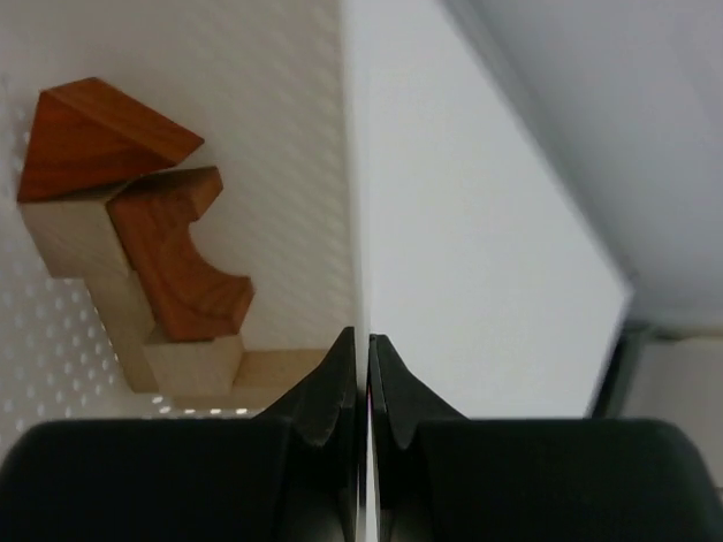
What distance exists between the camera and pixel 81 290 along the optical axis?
20.1 cm

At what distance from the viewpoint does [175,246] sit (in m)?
0.19

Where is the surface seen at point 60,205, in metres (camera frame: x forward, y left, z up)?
(0.179, 0.118, 0.026)

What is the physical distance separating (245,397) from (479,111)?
391 millimetres

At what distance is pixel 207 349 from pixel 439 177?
11.87 inches

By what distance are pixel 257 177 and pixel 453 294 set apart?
28.8 centimetres

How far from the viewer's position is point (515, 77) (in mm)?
518

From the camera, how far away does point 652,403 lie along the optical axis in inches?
28.55

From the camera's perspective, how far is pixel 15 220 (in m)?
0.18

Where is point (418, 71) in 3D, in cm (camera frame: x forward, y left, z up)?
(42.8, -5.4, 18.9)

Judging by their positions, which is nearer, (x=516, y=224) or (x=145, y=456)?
(x=145, y=456)

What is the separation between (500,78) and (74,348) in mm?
481

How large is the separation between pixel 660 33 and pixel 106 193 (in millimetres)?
497

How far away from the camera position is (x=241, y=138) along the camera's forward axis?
0.633ft

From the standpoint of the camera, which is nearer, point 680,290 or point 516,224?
point 516,224

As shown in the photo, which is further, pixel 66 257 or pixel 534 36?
pixel 534 36

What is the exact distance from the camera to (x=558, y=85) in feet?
1.69

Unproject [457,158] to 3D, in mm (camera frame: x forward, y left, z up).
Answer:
(455, -97, 114)

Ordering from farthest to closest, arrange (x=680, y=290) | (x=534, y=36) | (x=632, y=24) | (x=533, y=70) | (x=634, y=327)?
(x=634, y=327) > (x=680, y=290) > (x=533, y=70) > (x=534, y=36) > (x=632, y=24)

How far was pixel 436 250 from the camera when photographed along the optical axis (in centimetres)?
43.5

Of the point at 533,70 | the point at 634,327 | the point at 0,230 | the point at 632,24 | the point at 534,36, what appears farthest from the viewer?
the point at 634,327

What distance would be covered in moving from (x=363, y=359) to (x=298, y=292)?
0.366ft

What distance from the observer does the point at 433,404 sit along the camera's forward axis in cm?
8.5
